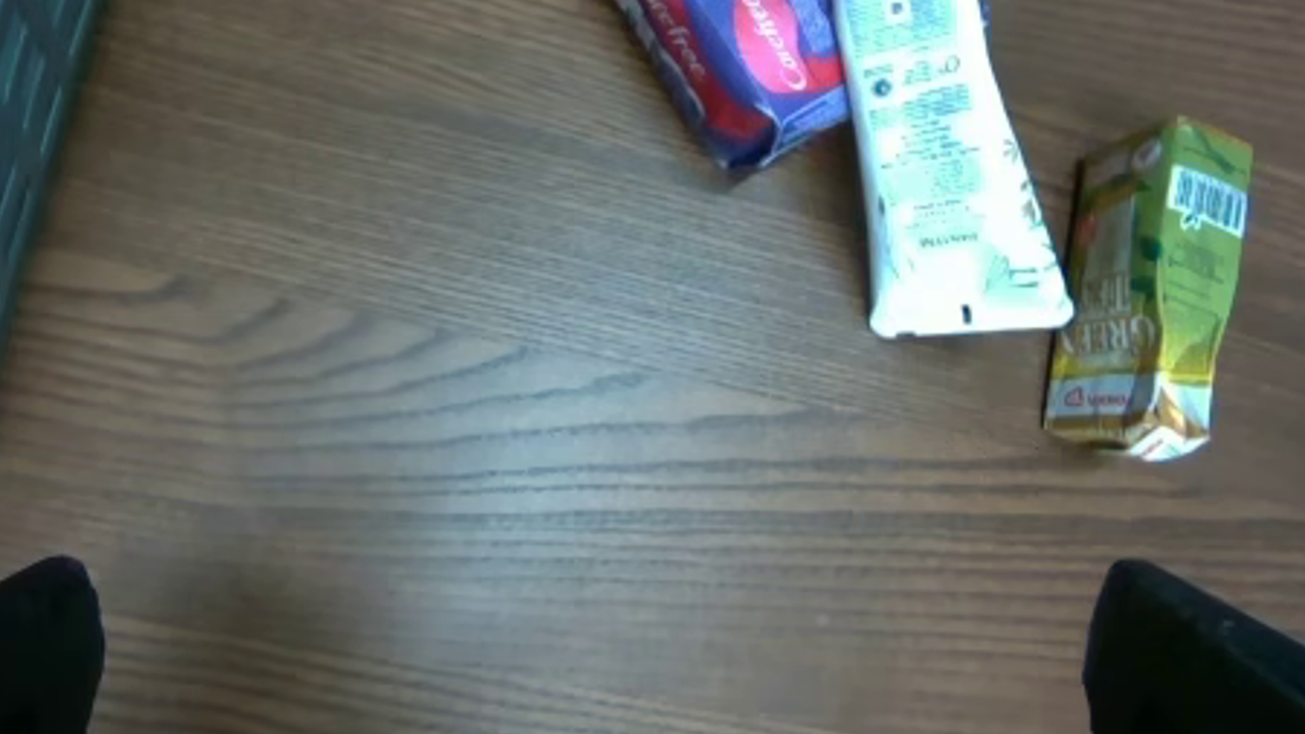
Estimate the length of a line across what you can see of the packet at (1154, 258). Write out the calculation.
Actual size ~ 13.7 cm
Edges: (1124, 450), (1176, 121)
Apparent size = sqrt((1176 - 1124)**2 + (450 - 121)**2) = 333 px
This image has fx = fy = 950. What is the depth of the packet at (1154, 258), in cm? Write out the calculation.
Depth = focal length * actual size / apparent size = 950 * 13.7 / 333 = 39.1 cm
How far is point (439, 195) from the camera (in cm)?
38.1
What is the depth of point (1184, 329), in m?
0.368
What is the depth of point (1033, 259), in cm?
35.2
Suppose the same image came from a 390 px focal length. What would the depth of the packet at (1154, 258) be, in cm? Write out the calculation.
Depth = focal length * actual size / apparent size = 390 * 13.7 / 333 = 16.0 cm
